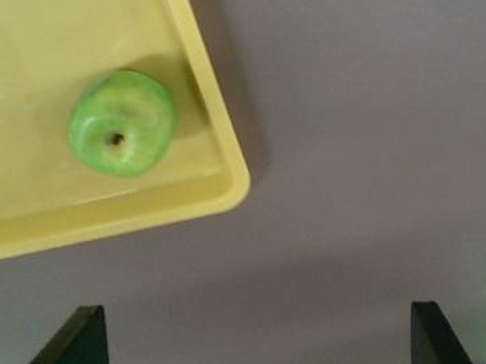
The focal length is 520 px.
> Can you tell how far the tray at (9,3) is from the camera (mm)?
The camera is 389 millimeters from the tray at (9,3).
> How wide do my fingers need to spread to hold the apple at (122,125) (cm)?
roughly 7.2 centimeters
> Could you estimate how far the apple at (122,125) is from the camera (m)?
I'd say 0.372 meters.
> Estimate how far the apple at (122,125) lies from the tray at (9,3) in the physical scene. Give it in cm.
They're about 13.1 centimeters apart.
